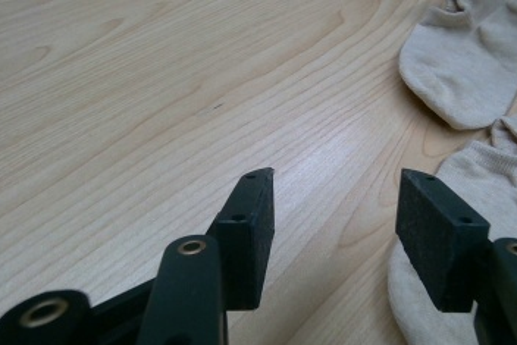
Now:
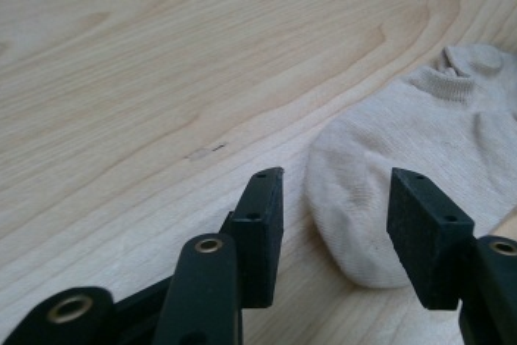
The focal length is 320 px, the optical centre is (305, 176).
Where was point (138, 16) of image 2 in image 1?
[146, 19]
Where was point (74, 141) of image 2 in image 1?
[110, 109]
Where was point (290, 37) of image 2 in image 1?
[266, 25]
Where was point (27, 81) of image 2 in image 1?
[69, 71]
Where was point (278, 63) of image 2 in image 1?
[258, 45]
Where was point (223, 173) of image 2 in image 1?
[223, 123]
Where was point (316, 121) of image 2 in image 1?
[290, 83]
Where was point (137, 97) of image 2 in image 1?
[153, 76]
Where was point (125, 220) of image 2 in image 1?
[155, 157]
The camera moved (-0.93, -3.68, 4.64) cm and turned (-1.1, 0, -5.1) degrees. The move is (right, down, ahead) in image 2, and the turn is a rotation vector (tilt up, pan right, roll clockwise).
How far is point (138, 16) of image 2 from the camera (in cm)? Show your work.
Same point in image 1: (146, 19)
Lens distortion: small
Without the rotation = (146, 19) rotated by (1.1, 0, 5.1) degrees = (159, -2)
Disparity in x = 159 - 138 = 21 px
Pixels from centre = 159 - 305 = -146 px
Depth = (focal length * move right - pixels from centre * move ahead) / disparity = (320 * (-0.93) - (-146) * 4.64) / 21 = (-297.6 - (-677.44)) / 21 = 379.84 / 21 = 18.1 cm
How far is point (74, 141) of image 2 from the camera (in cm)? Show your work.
Same point in image 1: (110, 109)
Lens distortion: small
Without the rotation = (110, 109) rotated by (1.1, 0, 5.1) degrees = (116, 85)
Disparity in y = 85 - 141 = -56 px
Pixels from centre = 85 - 176 = -91 px
Depth = (focal length * move down - pixels from centre * move ahead) / disparity = (320 * (-3.68) - (-91) * 4.64) / (-56) = (-1177.6 - (-422.24)) / (-56) = -755.36 / (-56) = 13.5 cm
